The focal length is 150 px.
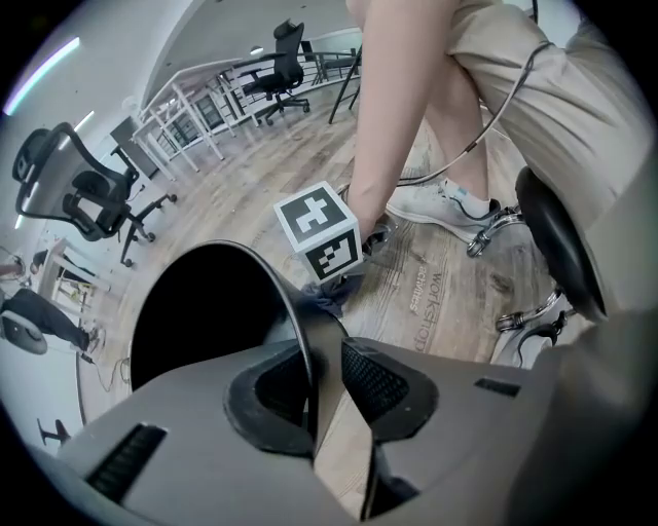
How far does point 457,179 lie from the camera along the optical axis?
25.4 cm

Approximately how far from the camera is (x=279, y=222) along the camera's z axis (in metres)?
0.478

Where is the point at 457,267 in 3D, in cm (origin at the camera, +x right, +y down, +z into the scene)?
(30.1, 1.2, 30.8)

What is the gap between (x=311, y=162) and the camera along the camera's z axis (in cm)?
61.7

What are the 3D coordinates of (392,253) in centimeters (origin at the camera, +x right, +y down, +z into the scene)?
(15.0, -2.3, 35.9)

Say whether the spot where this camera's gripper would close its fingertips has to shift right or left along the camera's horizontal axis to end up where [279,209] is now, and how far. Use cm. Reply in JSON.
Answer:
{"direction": "left", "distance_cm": 6.0}

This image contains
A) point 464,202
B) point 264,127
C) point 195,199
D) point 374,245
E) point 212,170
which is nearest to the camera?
point 374,245

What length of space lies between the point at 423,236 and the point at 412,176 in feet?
0.888

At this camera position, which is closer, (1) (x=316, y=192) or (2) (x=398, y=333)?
(1) (x=316, y=192)

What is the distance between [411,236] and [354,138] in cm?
65.7

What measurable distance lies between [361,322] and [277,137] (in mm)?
1288

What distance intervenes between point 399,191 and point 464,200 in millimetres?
176

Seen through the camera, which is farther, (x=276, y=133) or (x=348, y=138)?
(x=276, y=133)

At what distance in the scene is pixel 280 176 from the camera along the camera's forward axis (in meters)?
0.616

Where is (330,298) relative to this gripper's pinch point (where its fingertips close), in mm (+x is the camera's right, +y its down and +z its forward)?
(-7, 13, 172)

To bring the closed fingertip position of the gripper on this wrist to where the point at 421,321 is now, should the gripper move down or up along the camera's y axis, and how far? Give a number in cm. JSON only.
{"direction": "down", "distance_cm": 6.6}

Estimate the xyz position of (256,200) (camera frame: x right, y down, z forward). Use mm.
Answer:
(-296, -249, 567)

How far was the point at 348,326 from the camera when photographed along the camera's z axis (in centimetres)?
30.4

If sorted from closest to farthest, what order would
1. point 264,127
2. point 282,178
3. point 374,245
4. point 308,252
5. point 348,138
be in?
point 308,252, point 374,245, point 282,178, point 348,138, point 264,127

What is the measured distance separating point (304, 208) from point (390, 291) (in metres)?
0.260

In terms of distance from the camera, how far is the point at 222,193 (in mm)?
684

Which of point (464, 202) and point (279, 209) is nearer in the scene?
point (279, 209)

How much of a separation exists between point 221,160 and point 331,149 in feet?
3.327

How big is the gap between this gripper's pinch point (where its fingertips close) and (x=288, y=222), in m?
0.109

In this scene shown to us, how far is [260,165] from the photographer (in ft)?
2.375

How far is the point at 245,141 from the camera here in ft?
3.599

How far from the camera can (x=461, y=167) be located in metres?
0.232
